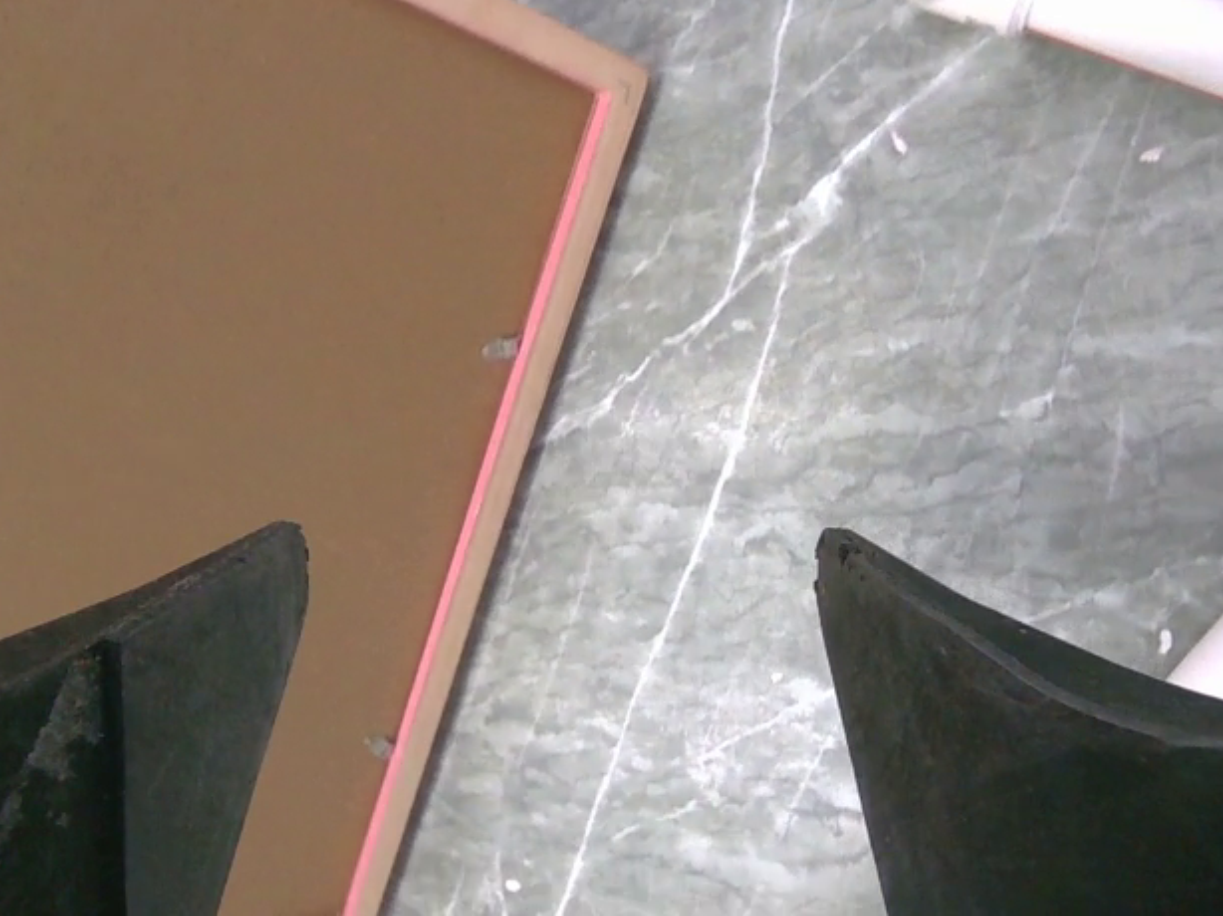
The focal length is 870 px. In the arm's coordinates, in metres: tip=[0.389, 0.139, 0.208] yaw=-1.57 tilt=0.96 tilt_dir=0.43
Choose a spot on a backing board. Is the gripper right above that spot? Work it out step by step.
Backing board: pixel (162, 204)
Spot straight below the gripper: (847, 473)
Offset right in the picture ≈ -0.186 m
Offset up in the picture ≈ 0.090 m
Picture right, in the arm's axes = (cos(yaw), sin(yaw)) = (cos(-1.57), sin(-1.57)) = (0.001, -1.000)
Picture up, in the arm's axes = (-sin(yaw), cos(yaw)) = (1.000, 0.001)
Move = offset right · picture right + offset up · picture up = -0.186 · (0.001, -1.000) + 0.090 · (1.000, 0.001) = (0.090, 0.186) m
Target = tip + move = (0.389, 0.139) + (0.090, 0.186) = (0.479, 0.325) m
Distance to move = √(0.090² + 0.186²) = 0.207 m
Lined up (within 0.02 m)? 0.207 ≥ 0.02, so no
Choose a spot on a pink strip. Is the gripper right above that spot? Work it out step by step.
Pink strip: pixel (602, 98)
Spot straight below the gripper: (847, 473)
Offset right in the picture ≈ -0.092 m
Offset up in the picture ≈ 0.146 m
Picture right, in the arm's axes = (cos(yaw), sin(yaw)) = (cos(-1.57), sin(-1.57)) = (0.001, -1.000)
Picture up, in the arm's axes = (-sin(yaw), cos(yaw)) = (1.000, 0.001)
Move = offset right · picture right + offset up · picture up = -0.092 · (0.001, -1.000) + 0.146 · (1.000, 0.001) = (0.146, 0.092) m
Target = tip + move = (0.389, 0.139) + (0.146, 0.092) = (0.535, 0.231) m
Distance to move = √(0.146² + 0.092²) = 0.173 m
Lined up (within 0.02 m)? 0.173 ≥ 0.02, so no
